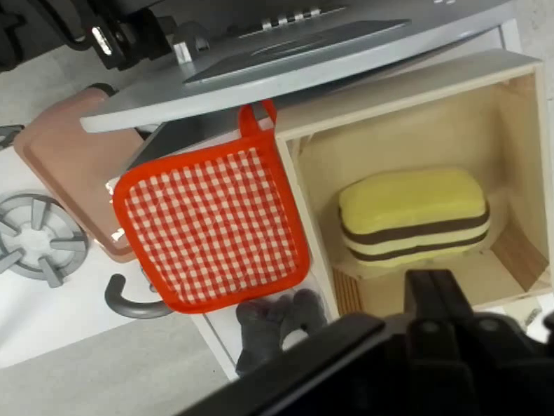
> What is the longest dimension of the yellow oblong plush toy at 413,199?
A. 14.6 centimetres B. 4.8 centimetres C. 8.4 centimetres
C. 8.4 centimetres
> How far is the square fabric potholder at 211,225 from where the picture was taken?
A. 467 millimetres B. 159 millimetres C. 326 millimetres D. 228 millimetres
C. 326 millimetres
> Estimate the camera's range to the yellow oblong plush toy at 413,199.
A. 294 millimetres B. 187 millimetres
A. 294 millimetres
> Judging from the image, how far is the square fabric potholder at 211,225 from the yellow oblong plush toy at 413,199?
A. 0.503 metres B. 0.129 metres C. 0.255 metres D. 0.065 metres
B. 0.129 metres
